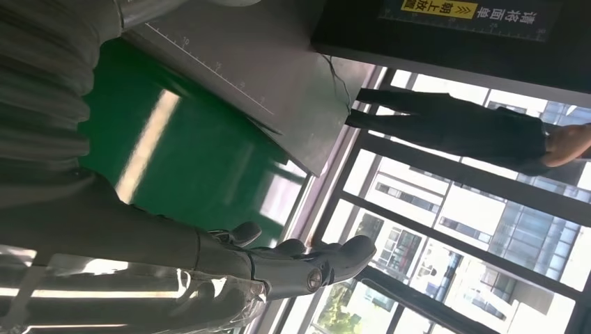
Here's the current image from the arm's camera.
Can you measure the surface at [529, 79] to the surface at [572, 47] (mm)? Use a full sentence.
The distance from the surface at [529, 79] to the surface at [572, 47] is 44 millimeters.
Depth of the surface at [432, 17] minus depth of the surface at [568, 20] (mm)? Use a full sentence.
Subtracting the depth of the surface at [568, 20] from that of the surface at [432, 17] gives 67 millimeters.
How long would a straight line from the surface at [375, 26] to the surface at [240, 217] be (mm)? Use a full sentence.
A string stretched from the surface at [375, 26] to the surface at [240, 217] would measure 390 millimeters.
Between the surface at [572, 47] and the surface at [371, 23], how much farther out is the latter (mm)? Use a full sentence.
Relative to the surface at [572, 47], the surface at [371, 23] is further back by 108 millimeters.
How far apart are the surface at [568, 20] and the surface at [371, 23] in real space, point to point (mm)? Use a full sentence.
The surface at [568, 20] and the surface at [371, 23] are 211 millimeters apart.
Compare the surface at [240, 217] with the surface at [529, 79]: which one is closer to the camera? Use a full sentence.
Of the surface at [529, 79] and the surface at [240, 217], the one nearer the lens is the surface at [529, 79].
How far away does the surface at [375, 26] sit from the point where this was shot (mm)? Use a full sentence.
The camera is separated from the surface at [375, 26] by 410 millimeters.
